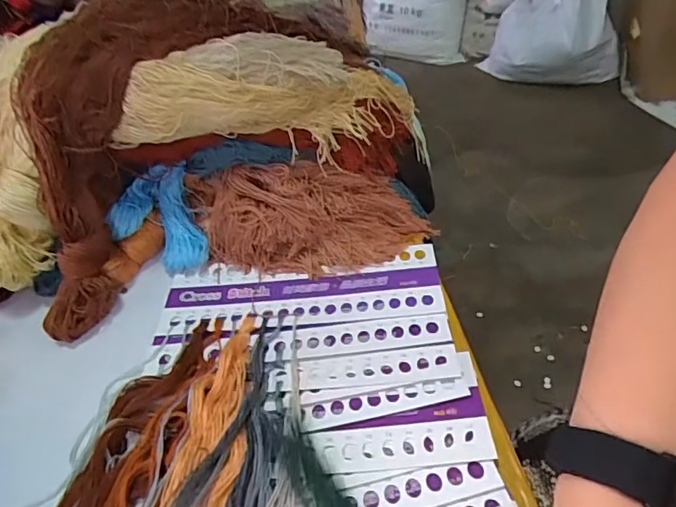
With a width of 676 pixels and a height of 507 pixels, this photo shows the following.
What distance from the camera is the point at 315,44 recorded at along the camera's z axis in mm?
434

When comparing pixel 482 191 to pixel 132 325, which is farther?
pixel 482 191

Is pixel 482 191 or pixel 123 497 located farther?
pixel 482 191

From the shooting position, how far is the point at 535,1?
149.6 centimetres

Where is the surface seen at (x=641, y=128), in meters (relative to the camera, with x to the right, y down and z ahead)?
(0.802, -0.330, 1.328)

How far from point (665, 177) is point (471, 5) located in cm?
146.8

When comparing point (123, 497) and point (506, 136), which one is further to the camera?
point (506, 136)

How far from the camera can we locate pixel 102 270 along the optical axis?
445 mm

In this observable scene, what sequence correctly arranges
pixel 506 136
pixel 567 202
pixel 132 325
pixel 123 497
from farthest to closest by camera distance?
pixel 506 136, pixel 567 202, pixel 132 325, pixel 123 497

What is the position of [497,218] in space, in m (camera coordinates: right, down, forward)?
(0.391, -0.085, 1.234)

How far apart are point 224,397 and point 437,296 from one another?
0.18m

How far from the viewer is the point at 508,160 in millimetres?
1356

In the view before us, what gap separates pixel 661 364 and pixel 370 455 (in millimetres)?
180

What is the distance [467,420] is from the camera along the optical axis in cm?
33.7

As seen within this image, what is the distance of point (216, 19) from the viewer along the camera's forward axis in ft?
1.44

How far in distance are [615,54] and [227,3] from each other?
4.714 feet

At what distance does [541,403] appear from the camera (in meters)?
0.93

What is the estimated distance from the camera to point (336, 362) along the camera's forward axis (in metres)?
0.38

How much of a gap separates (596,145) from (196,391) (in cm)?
132.3

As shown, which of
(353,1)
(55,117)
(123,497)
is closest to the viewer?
(123,497)

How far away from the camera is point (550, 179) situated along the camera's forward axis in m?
1.31

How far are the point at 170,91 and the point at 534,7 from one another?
1.45m

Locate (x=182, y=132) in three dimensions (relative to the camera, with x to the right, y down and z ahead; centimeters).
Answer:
(-12.9, -10.0, 41.6)
